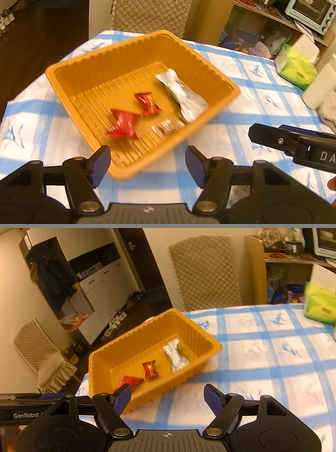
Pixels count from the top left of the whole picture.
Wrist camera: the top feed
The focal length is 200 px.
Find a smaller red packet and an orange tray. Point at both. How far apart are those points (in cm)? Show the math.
Smaller red packet: pixel (147, 103), depth ≈ 34.0 cm
Orange tray: pixel (68, 72), depth ≈ 31.1 cm
Difference in the image plane ≈ 14.2 cm
Depth difference = 34.0 − 31.1 = 2.9 cm
Straight-line distance = √(difference in the image plane² + depth difference²) = √(14.2² + 2.9²) = 14.5 cm
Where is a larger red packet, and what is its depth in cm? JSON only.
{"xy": [122, 124], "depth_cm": 28.5}
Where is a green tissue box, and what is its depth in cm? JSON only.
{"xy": [296, 67], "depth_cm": 48.7}
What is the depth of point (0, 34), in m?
1.566
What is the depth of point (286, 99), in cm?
46.6
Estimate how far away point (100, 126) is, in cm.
31.2
